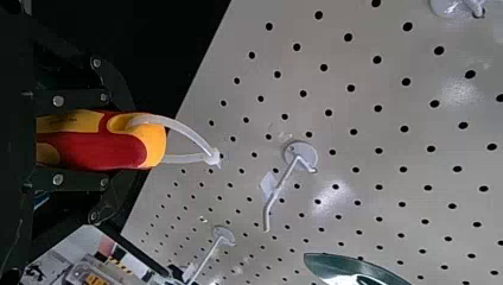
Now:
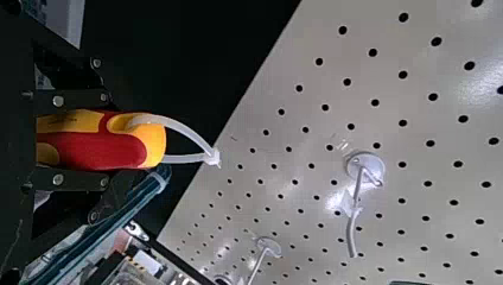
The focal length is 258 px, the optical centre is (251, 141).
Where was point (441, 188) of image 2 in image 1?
[367, 173]
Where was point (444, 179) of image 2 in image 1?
[368, 166]
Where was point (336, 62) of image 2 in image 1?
[266, 55]
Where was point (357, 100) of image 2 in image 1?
[288, 91]
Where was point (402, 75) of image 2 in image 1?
[323, 68]
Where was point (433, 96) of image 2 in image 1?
[351, 88]
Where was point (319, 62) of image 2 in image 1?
[252, 56]
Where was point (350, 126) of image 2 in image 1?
[284, 116]
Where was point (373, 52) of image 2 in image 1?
[296, 47]
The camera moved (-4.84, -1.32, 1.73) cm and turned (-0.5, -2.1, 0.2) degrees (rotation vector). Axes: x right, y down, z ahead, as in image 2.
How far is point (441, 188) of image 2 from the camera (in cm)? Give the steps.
Match in image 1: (367, 173)
Lens distortion: small
Corrected for the turn = (367, 173) rotated by (0.5, 2.1, -0.2) degrees = (379, 171)
Parallax in x = 379 − 441 = -62 px
Pixels from centre = 379 − 251 = 128 px
Depth = (focal length × move right − pixels from centre × move ahead) / parallax = (258 × (-4.84) − 128 × 1.73) / (-62) = (-1248.72 − 221.44) / (-62) = -1470.16 / (-62) = 23.7 cm
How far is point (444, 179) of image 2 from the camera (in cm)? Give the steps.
Match in image 1: (368, 166)
Lens distortion: small
Corrected for the turn = (368, 166) rotated by (0.5, 2.1, -0.2) degrees = (380, 164)
Parallax in x = 380 − 444 = -64 px
Pixels from centre = 380 − 251 = 129 px
Depth = (focal length × move right − pixels from centre × move ahead) / parallax = (258 × (-4.84) − 129 × 1.73) / (-64) = (-1248.72 − 223.17) / (-64) = -1471.89 / (-64) = 23.0 cm
